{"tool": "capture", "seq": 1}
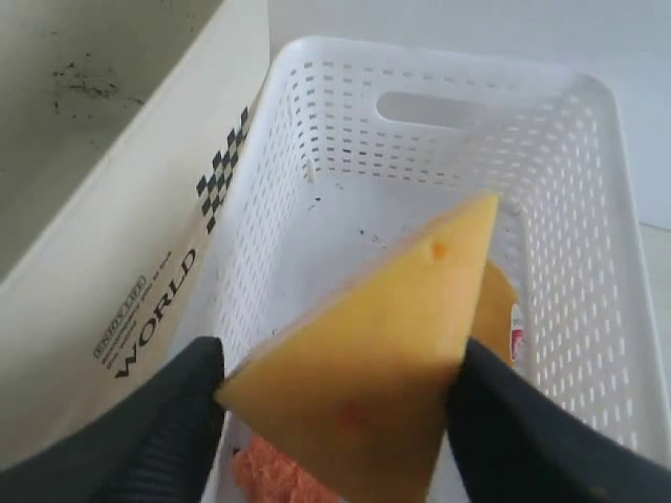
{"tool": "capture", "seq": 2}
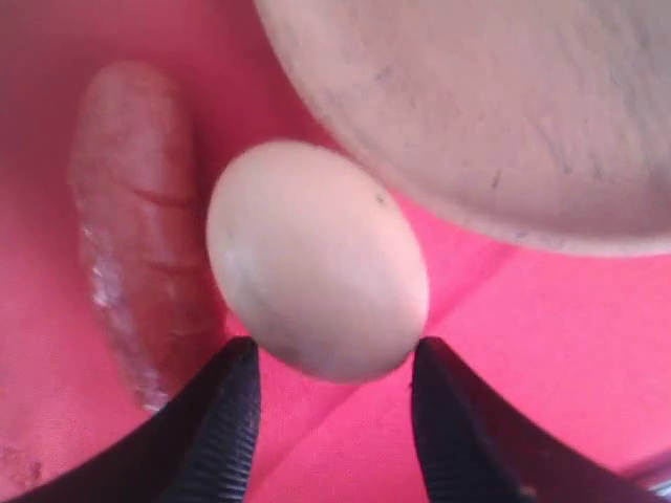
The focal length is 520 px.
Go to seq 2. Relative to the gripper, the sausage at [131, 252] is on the left.
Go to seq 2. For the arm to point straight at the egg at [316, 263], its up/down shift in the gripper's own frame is 3.3 centimeters up.
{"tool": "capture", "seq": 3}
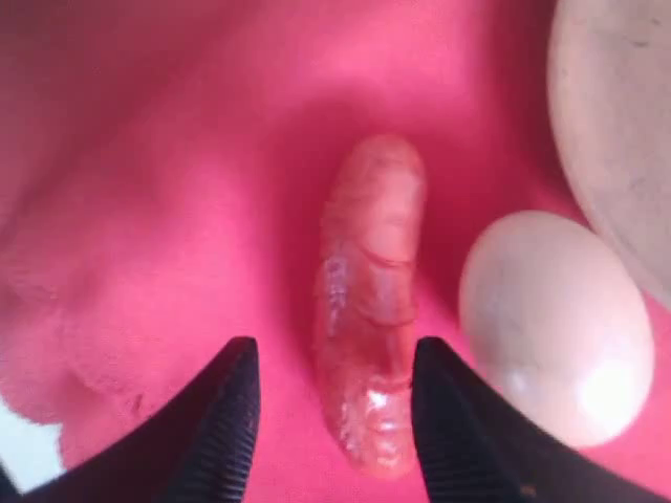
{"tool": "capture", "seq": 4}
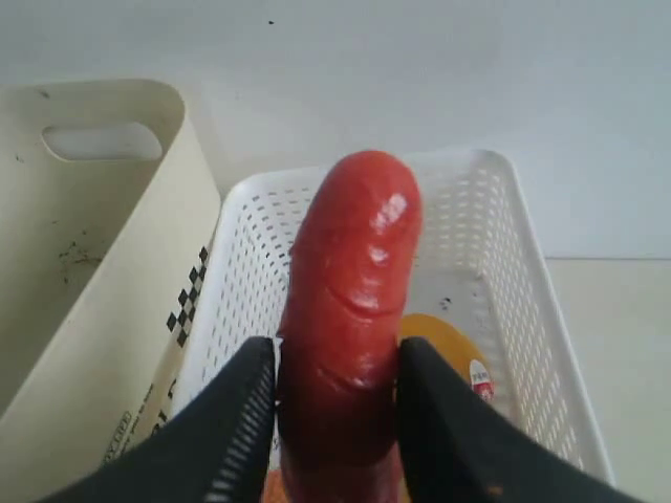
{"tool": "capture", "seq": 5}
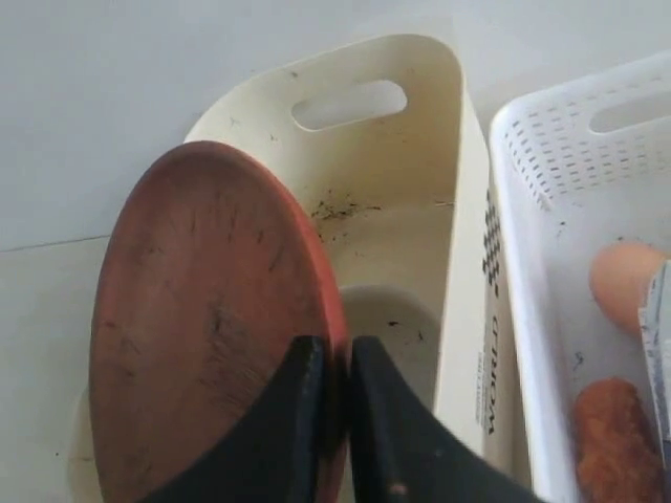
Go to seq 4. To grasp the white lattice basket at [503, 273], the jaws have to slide right.
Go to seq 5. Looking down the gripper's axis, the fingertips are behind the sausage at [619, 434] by 7.9 centimeters.
